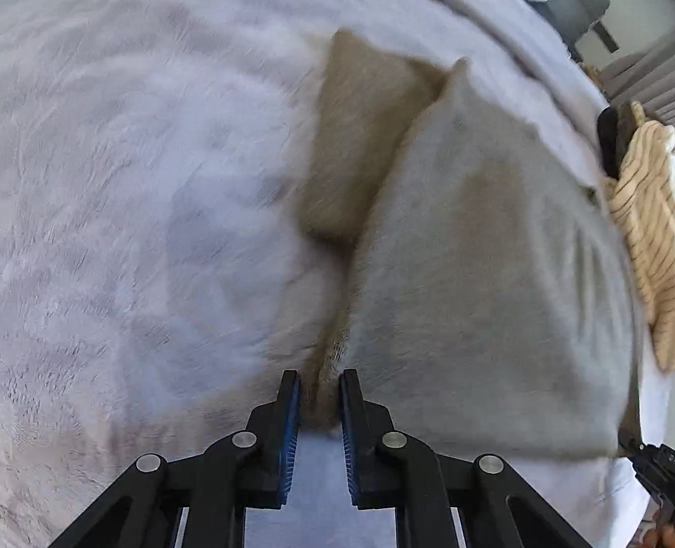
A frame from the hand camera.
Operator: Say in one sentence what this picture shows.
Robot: A black gripper reaches toward a grey-beige garment lying on a pale, plush blanket, with a cream fabric item and part of another gripper at the right.
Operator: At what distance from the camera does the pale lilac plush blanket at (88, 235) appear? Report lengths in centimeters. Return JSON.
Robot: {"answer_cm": 9.6}
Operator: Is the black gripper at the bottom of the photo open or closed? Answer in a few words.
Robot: Partly open
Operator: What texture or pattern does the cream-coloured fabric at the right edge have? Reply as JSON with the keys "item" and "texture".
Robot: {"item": "cream-coloured fabric", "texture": "ribbed"}
